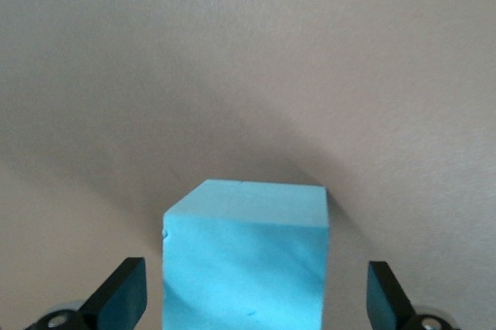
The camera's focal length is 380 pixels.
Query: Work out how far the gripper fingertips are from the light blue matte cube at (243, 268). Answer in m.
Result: 0.030 meters.
